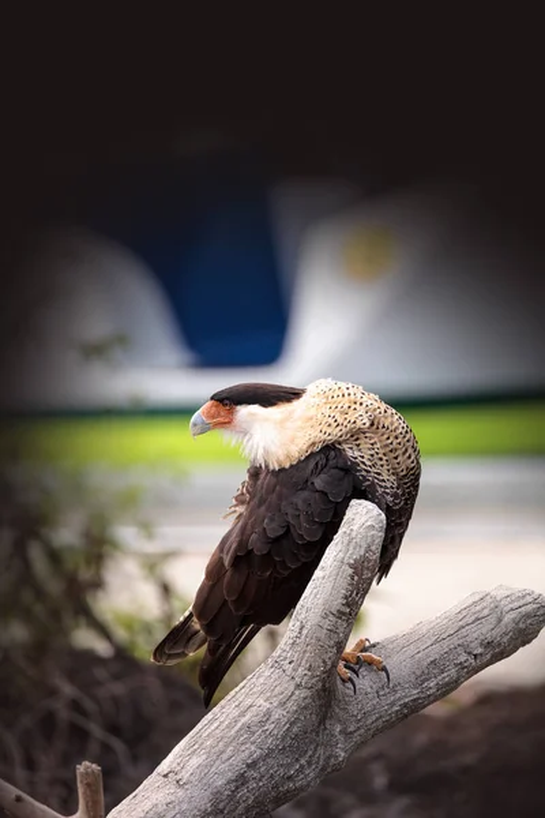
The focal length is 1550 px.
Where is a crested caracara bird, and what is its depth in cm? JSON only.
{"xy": [292, 507], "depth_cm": 142.9}
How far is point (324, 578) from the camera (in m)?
1.328
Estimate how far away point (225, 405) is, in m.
1.461
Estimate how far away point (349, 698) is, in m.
1.425
